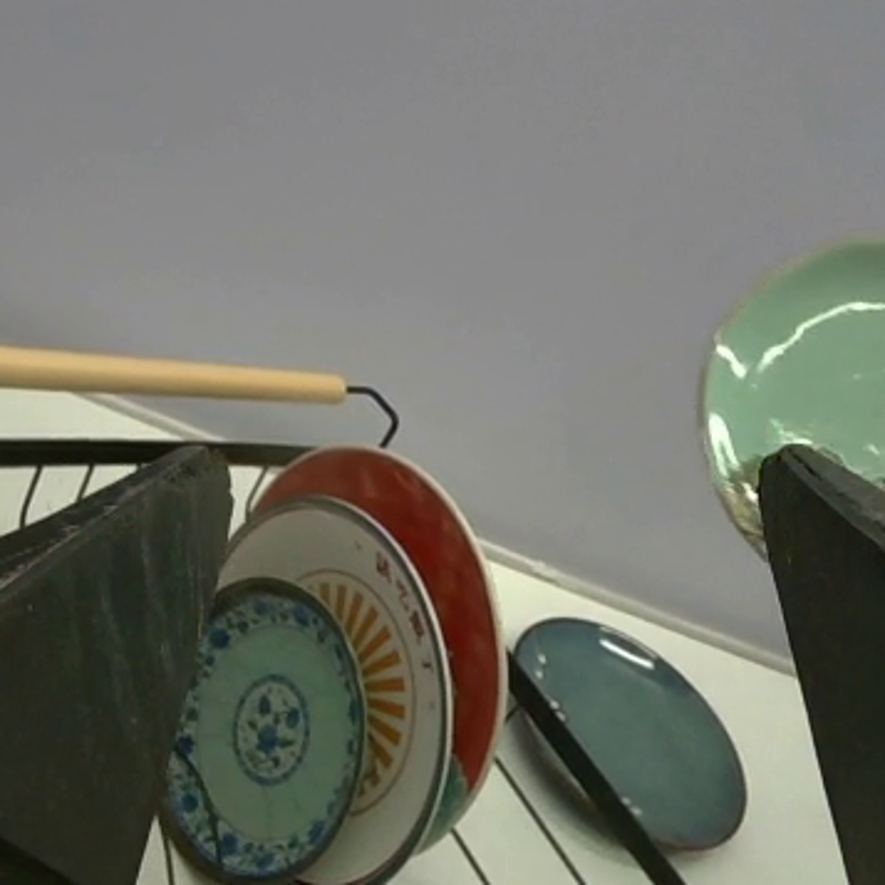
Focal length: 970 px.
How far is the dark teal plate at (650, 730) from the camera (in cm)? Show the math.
True span: about 20.6 cm
Edges: (563, 618), (731, 837)
Span in the image = sqrt((731 - 563)^2 + (837 - 618)^2) = 276 px
Distance from the camera = focal length * true span / span in the image = 970 * 20.6 / 276 = 72.4 cm
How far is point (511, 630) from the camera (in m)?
0.800
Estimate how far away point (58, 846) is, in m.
0.096
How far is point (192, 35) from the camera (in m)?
0.674
